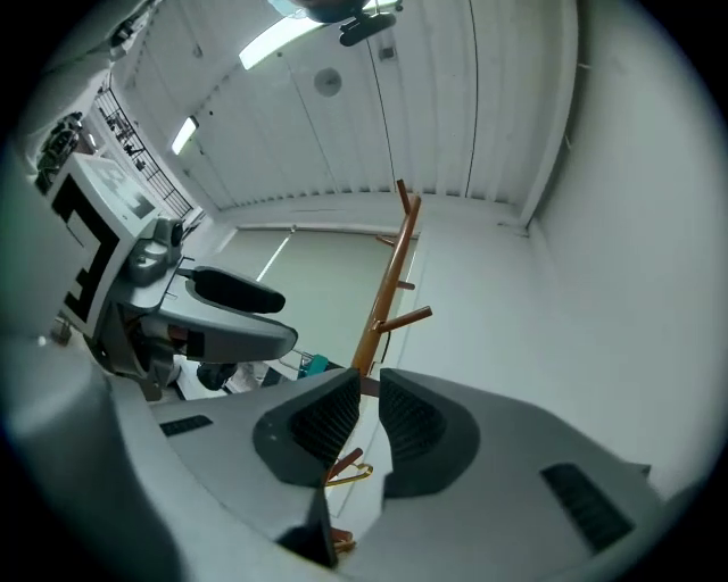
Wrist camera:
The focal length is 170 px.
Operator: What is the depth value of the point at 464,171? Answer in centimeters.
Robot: 124.7 centimeters
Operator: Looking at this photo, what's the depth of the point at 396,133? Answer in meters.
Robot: 1.183 meters
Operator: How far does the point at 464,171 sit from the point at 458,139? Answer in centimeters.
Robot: 29.4 centimeters
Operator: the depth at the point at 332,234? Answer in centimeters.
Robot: 202.6 centimeters
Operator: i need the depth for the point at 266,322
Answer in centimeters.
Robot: 10.8 centimeters
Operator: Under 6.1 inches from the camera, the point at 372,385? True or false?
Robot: false
